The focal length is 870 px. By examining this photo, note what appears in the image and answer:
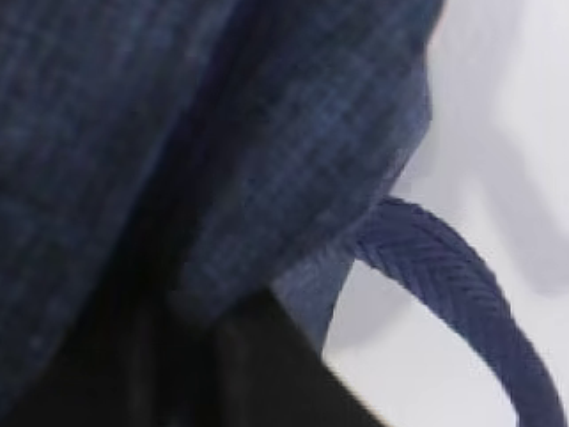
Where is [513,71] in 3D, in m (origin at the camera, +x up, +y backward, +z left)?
(0.045, -0.280, -0.071)

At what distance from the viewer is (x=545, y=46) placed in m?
0.277

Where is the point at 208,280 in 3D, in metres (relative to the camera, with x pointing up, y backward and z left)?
(-0.008, -0.102, 0.009)

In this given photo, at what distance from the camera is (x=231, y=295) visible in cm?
10.0

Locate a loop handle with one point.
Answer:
(488,346)

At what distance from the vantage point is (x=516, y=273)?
11.25 inches

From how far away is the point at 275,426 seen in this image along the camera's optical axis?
78mm

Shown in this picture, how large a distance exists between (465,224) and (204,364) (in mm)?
203

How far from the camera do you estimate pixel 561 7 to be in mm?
275

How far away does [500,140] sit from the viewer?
11.14 inches

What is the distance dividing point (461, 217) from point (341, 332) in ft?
0.189

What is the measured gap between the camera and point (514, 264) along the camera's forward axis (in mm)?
286

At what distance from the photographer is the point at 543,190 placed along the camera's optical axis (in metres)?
0.283
